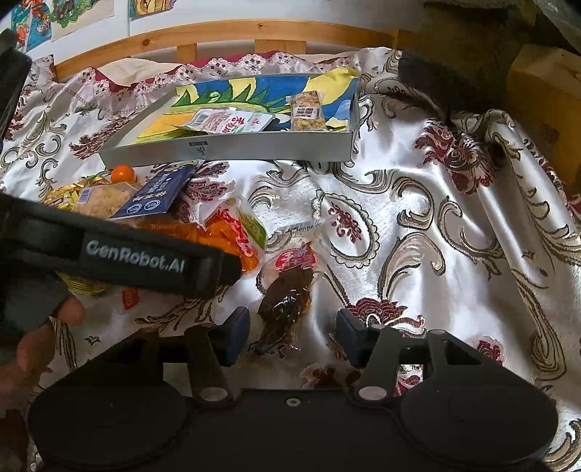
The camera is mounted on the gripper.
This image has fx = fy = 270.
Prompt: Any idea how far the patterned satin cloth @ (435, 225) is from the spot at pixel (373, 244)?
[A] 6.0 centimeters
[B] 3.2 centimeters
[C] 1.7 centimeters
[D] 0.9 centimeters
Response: [A] 6.0 centimeters

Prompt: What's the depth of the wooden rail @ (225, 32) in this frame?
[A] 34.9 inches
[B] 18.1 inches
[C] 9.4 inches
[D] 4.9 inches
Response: [B] 18.1 inches

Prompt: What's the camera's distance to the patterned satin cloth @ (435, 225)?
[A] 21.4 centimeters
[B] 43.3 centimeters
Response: [A] 21.4 centimeters

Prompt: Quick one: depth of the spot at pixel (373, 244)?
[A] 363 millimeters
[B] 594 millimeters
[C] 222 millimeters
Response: [C] 222 millimeters

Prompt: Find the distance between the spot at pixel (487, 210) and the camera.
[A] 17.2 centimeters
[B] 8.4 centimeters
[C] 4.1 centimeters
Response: [A] 17.2 centimeters

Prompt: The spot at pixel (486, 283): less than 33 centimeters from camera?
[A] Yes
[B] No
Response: [A] Yes

